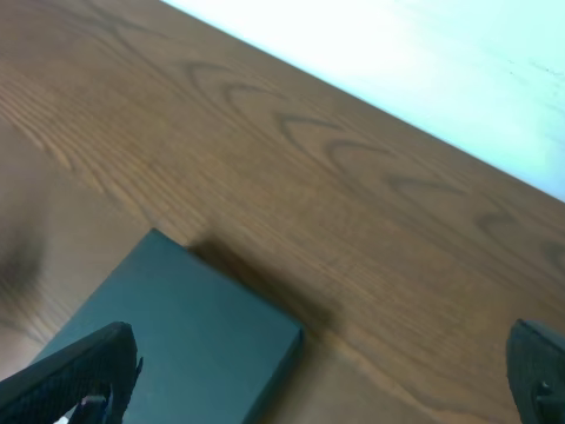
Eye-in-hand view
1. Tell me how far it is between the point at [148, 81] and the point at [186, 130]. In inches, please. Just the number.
5.1
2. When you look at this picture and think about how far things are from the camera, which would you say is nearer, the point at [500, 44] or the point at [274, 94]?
point at [500, 44]
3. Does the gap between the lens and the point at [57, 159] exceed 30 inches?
no
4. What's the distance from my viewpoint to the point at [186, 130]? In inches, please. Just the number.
23.8
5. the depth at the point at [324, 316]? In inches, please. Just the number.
18.2
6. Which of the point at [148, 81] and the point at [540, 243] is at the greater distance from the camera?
point at [148, 81]
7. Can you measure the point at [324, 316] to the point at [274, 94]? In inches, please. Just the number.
14.3
